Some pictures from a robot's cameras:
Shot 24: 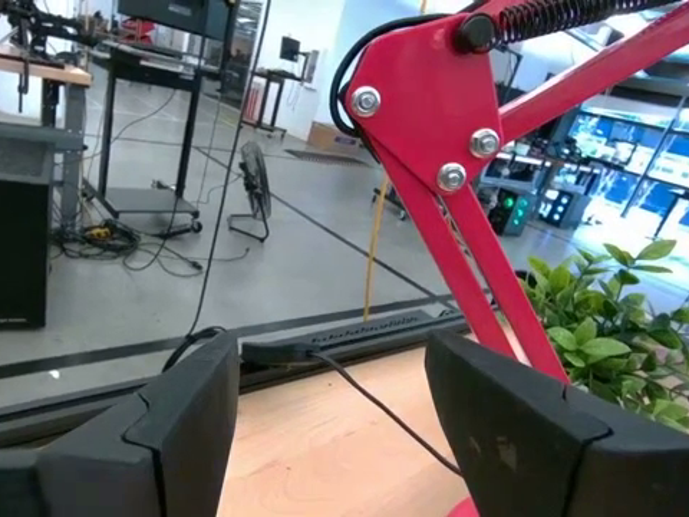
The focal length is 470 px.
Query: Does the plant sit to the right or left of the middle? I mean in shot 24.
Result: right
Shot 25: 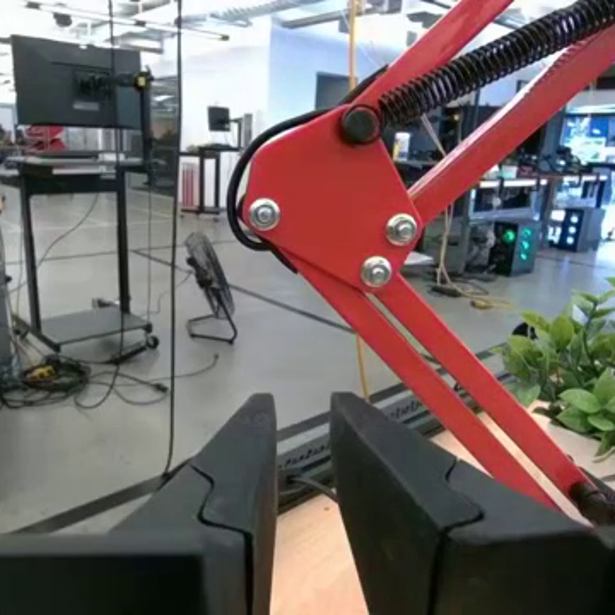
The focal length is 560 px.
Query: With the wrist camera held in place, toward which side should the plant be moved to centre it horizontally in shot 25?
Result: left
